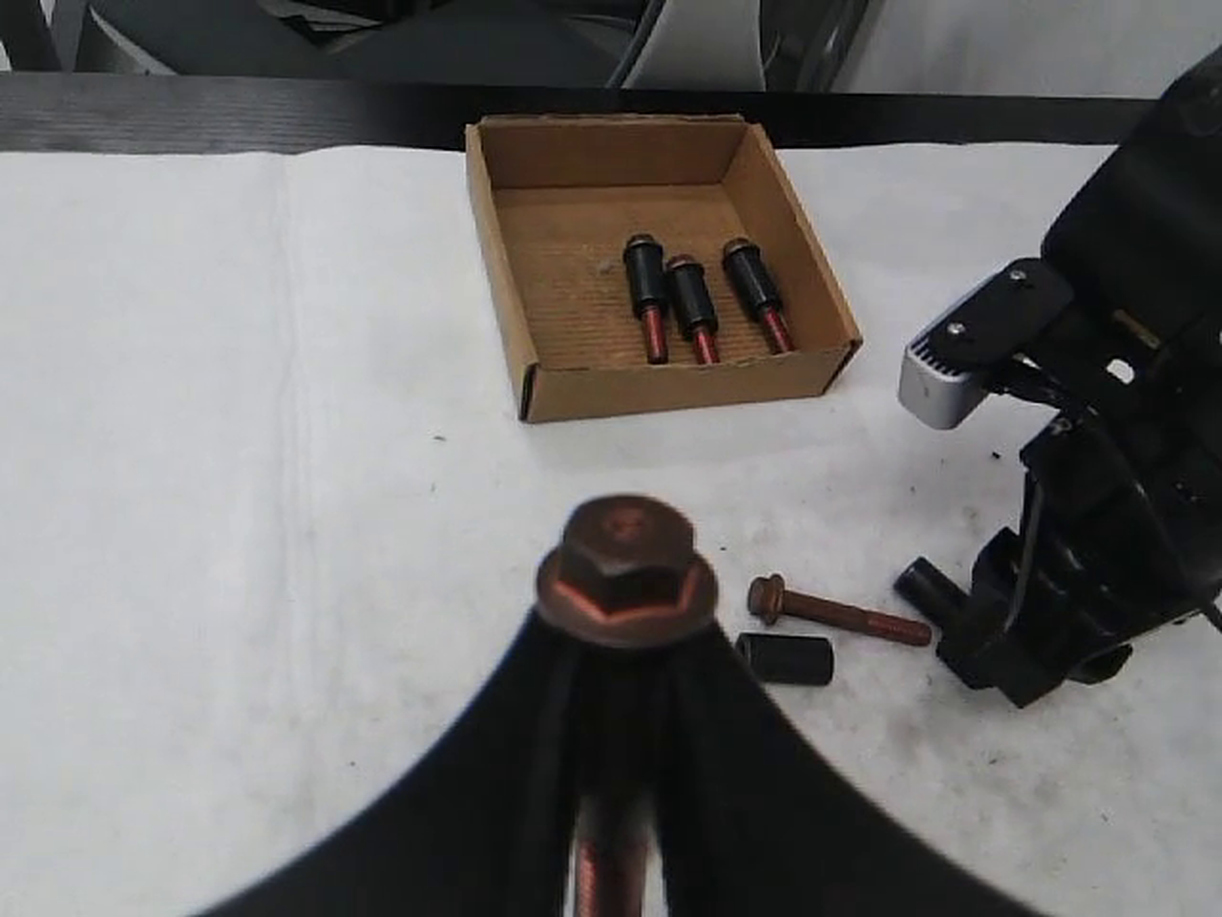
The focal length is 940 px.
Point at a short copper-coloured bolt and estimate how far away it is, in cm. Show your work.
Position in the image: (625, 583)
Endpoints: (539, 571), (711, 571)
Size in the image = 711 - 539 = 172 px
Physical size ~ 1.9 cm
Distance = focal length * physical size / size in the image = 940 * 1.9 / 172 = 10.4 cm
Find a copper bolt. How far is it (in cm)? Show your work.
Position in the image: (770, 600)
Endpoints: (749, 592), (910, 645)
Size in the image = sqrt((910 - 749)**2 + (645 - 592)**2) = 169 px
Physical size ~ 7.0 cm
Distance = focal length * physical size / size in the image = 940 * 7.0 / 169 = 38.9 cm
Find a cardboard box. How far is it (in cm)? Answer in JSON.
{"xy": [562, 186], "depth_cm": 50.2}
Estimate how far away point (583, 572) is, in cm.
10.0
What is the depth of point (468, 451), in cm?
39.7
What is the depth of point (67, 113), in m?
0.469
